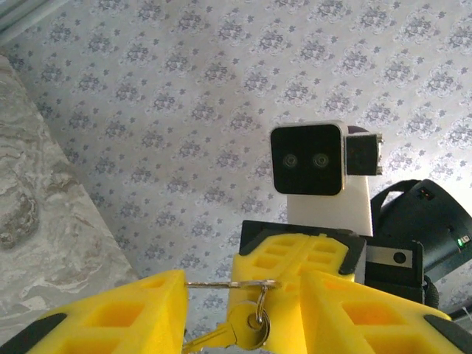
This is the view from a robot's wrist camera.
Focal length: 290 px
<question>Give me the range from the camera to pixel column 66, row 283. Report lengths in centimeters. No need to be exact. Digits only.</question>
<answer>46</answer>
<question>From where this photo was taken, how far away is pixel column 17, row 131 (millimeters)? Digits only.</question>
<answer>507</answer>
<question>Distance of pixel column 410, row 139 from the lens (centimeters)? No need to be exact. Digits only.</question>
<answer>58</answer>
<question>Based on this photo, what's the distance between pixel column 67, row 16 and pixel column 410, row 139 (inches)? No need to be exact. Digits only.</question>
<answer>30</answer>
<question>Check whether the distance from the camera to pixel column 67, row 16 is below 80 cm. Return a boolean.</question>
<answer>True</answer>
